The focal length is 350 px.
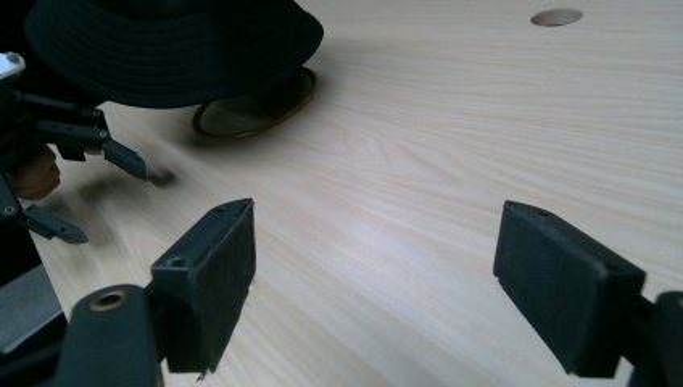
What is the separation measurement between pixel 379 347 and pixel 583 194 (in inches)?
6.03

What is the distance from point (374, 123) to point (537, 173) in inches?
5.64

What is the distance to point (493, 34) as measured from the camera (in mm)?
387

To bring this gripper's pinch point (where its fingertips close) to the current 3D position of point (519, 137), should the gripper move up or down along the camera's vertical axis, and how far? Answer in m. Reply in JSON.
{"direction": "up", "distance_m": 0.048}

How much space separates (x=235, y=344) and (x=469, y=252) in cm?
14.4

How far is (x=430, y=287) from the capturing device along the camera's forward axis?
19.3cm

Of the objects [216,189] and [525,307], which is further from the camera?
[216,189]

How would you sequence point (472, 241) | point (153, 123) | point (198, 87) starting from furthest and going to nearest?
point (153, 123) > point (198, 87) > point (472, 241)

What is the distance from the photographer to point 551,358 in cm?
15.5

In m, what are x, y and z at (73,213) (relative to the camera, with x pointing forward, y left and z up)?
(0.353, 0.272, -0.021)

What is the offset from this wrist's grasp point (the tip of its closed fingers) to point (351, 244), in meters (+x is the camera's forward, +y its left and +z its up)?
(0.117, 0.002, -0.027)

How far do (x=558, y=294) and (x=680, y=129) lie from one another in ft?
0.792

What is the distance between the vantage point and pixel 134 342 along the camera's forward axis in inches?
2.04

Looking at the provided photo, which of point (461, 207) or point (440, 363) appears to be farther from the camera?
point (461, 207)

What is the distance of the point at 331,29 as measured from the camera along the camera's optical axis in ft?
1.781

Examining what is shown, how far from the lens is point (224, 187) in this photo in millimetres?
313

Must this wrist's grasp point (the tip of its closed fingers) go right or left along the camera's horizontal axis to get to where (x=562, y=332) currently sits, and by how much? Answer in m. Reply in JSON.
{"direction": "right", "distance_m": 0.038}

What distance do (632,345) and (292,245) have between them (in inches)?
7.83

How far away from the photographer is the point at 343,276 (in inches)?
8.40

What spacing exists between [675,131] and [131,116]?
0.592m

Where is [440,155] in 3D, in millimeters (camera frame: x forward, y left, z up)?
(267, -76, 29)

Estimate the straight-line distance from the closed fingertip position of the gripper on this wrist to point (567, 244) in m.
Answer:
0.056

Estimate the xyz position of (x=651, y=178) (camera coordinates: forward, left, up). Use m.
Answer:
(0.207, -0.185, 0.009)

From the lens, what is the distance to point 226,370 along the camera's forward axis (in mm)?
191

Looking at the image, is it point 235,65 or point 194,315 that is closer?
point 194,315

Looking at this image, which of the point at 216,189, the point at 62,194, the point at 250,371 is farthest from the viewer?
the point at 62,194

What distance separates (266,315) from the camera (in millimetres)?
208
